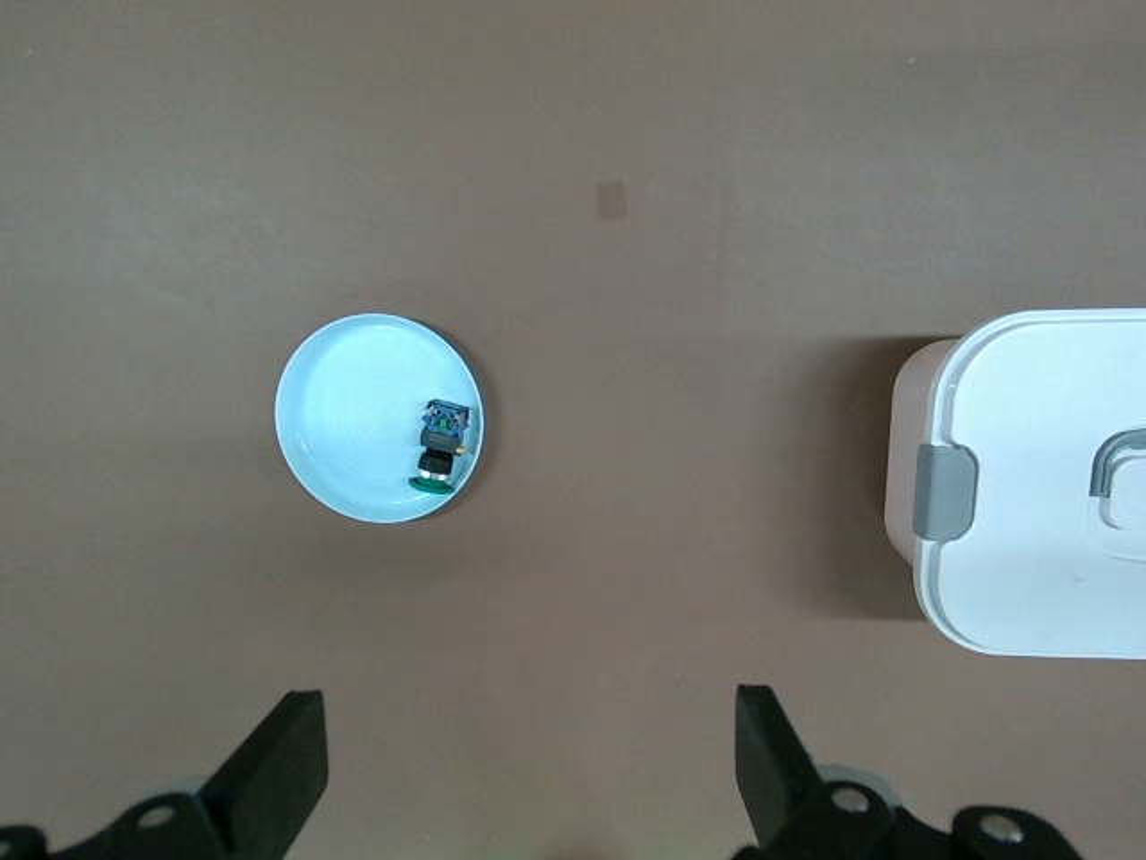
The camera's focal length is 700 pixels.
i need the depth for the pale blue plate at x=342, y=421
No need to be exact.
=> 62 cm
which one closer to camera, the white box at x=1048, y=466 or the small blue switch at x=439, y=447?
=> the white box
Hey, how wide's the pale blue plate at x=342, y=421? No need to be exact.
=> 18 cm
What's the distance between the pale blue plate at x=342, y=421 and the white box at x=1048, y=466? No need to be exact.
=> 54 cm
